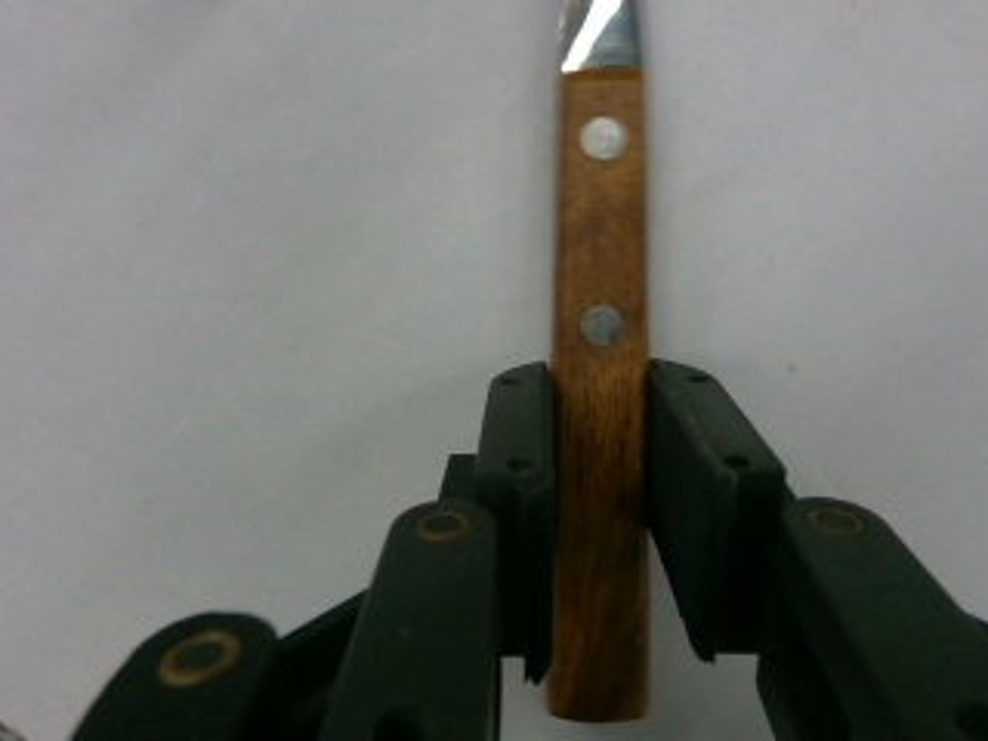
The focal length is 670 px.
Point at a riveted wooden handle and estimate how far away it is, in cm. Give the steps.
Position in the image: (600, 372)
Edge pixels: (560, 396), (643, 396)
Span in the image = 643 - 560 = 83 px
Actual span ~ 1.1 cm
Depth = focal length * actual span / span in the image = 670 * 1.1 / 83 = 8.9 cm
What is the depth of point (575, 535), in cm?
8.8
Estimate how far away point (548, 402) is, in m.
0.085
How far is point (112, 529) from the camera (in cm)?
11.3
